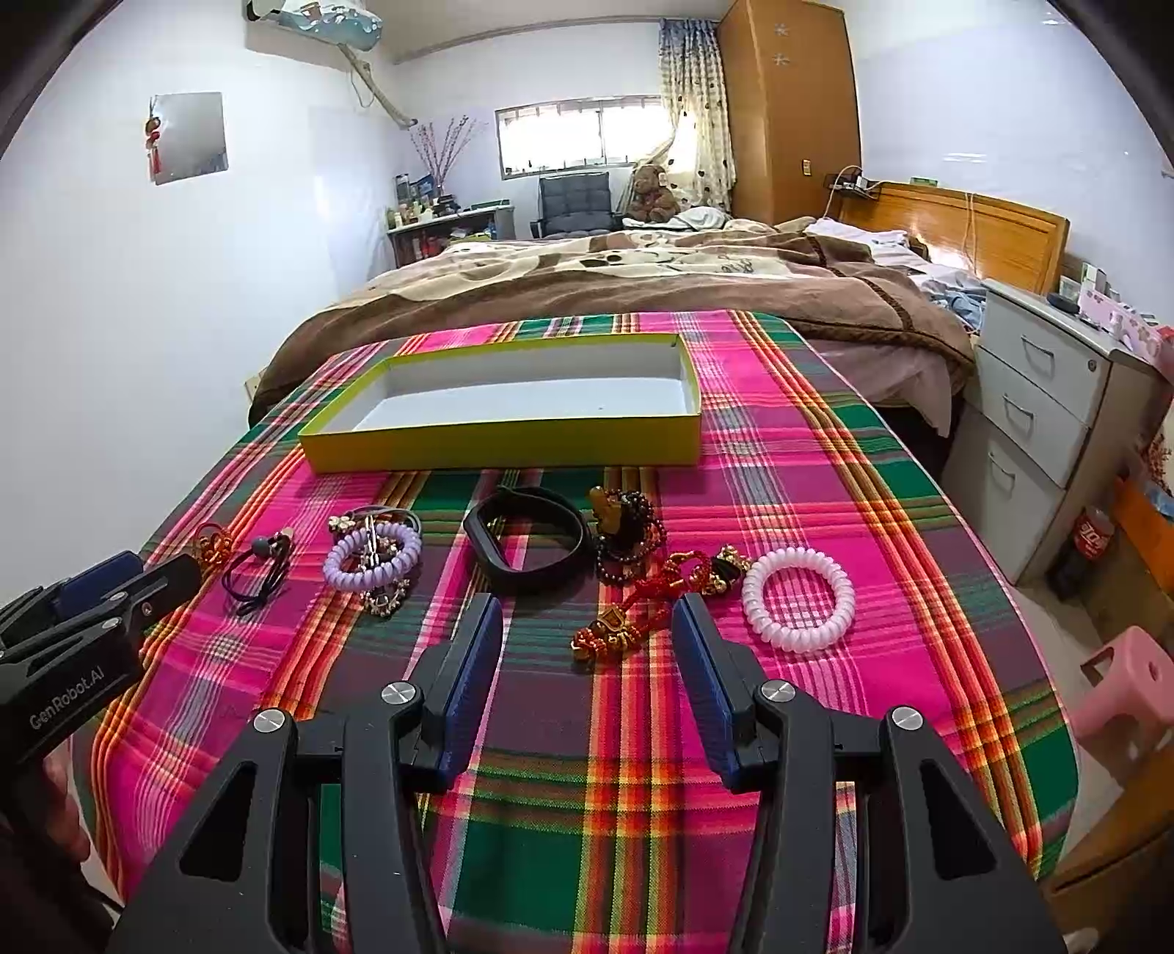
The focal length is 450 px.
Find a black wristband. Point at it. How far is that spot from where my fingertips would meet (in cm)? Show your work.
Where the fingertips would meet: pixel (587, 616), depth ≈ 12.9 cm
Black wristband: pixel (540, 505), depth ≈ 22.8 cm
Ahead = object depth - fingertip depth = 22.8 - 12.9 = 9.9 cm
Right of the fingertips ≈ -2.3 cm
Down from the fingertips ≈ -3.0 cm
Distance = √(ahead² + right² + down²) = √(9.9² + (-2.3)² + (-3.0)²) = 10.6 cm
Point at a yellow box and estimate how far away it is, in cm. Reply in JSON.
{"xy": [617, 398], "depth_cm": 33.5}
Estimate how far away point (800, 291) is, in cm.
81.3
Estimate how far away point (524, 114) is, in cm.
221.9
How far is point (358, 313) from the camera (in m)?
0.867
